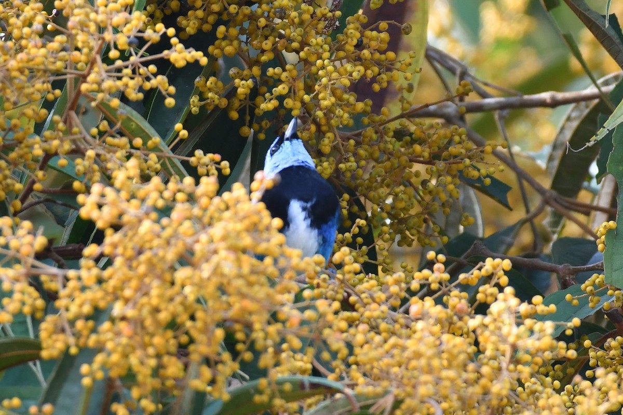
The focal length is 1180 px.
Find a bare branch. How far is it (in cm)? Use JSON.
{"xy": [507, 104], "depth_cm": 74.3}
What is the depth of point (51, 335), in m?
0.390
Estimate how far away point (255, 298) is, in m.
0.384
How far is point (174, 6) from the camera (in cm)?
56.0
